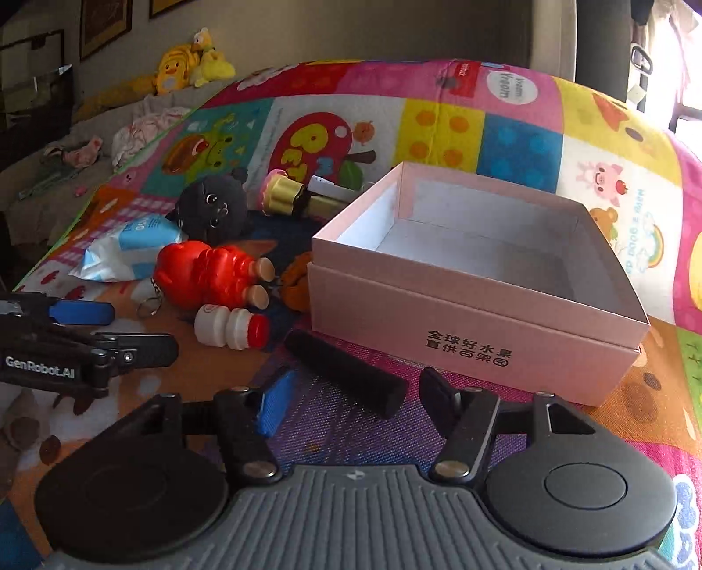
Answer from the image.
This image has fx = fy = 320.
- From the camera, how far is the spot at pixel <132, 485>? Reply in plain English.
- Close to 1.7 inches.
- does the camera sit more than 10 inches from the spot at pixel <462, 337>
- No.
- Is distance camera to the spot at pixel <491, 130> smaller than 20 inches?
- Yes.
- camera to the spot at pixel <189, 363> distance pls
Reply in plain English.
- The spot at pixel <189, 363> sits about 7.4 inches away.
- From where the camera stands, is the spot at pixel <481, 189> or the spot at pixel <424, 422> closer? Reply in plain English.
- The spot at pixel <424, 422> is closer.
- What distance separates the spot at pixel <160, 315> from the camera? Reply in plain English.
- The spot at pixel <160, 315> sits about 8.8 inches away.
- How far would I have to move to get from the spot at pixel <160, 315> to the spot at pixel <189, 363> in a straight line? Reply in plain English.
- Roughly 2.5 inches in a straight line.
